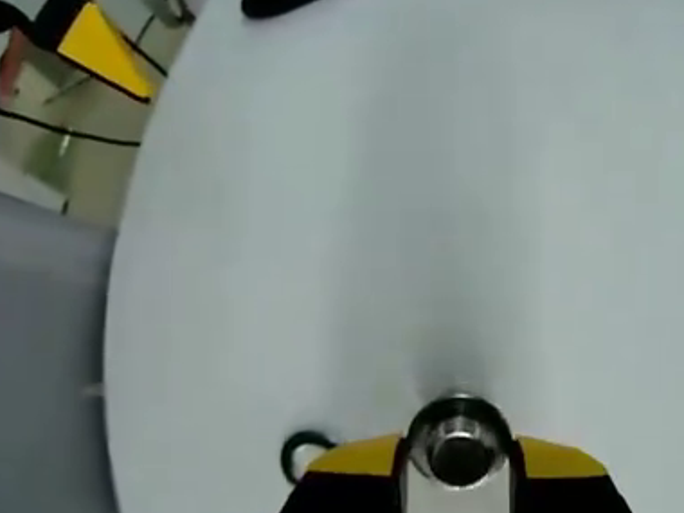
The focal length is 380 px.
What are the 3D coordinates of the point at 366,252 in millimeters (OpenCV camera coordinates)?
(11, -2, 181)

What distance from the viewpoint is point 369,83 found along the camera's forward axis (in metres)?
0.210

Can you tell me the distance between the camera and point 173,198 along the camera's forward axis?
0.229m

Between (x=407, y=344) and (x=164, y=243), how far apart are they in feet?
0.524

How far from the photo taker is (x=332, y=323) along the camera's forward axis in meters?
0.177

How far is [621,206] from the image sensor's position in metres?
0.151

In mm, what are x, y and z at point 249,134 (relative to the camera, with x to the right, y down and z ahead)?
(-60, -74, 224)

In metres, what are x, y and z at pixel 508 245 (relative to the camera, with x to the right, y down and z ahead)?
(0.076, -0.005, 0.163)

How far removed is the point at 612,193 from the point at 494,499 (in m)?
0.160

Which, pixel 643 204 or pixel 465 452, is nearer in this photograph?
pixel 465 452

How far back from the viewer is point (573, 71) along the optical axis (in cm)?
17.8

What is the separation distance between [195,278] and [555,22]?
276mm

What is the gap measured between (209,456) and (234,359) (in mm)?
57

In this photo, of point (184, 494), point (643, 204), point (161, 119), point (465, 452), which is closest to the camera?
point (465, 452)

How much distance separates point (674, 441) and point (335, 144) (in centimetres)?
23.4

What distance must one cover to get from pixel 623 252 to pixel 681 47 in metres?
0.185

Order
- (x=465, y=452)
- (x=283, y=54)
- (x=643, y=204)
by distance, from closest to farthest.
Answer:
(x=465, y=452) → (x=643, y=204) → (x=283, y=54)

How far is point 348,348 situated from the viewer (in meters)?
0.172

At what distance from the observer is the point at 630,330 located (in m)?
0.135

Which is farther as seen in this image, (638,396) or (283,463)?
(283,463)

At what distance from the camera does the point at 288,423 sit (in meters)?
0.171

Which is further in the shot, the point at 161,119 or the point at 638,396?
the point at 161,119

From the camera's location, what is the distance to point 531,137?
17.4 centimetres
